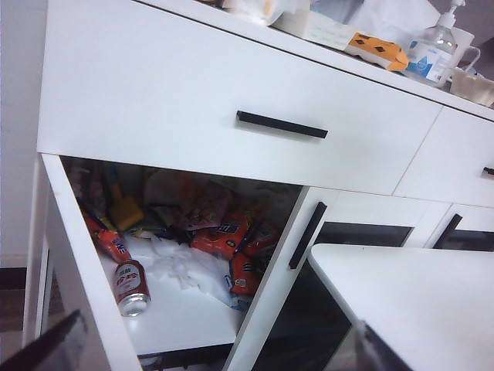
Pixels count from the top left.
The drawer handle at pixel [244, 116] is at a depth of 0.462 m.
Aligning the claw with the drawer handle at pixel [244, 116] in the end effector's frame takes 0.007 m left and 0.064 m down.
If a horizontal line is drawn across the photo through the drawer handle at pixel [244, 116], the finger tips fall below it.
